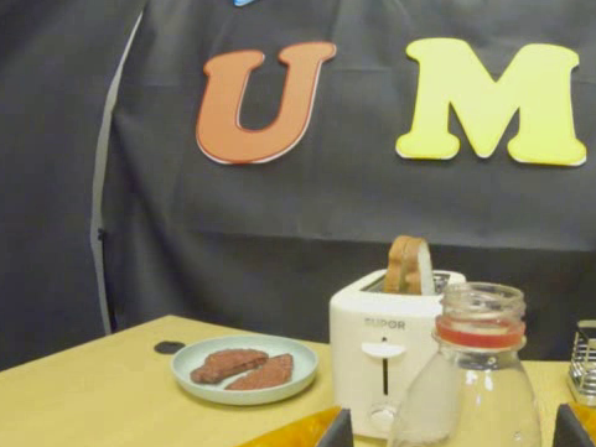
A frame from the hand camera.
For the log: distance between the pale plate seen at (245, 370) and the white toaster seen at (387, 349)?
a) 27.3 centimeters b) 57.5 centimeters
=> a)
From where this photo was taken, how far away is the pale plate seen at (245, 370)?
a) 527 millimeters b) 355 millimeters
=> a)
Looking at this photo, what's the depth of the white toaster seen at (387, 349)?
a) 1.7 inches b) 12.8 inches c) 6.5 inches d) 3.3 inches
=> b)
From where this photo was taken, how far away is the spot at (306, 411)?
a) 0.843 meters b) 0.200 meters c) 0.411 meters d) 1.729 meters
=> c)
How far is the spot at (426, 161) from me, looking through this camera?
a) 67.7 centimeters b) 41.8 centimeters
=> a)
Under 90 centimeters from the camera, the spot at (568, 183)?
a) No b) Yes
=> b)
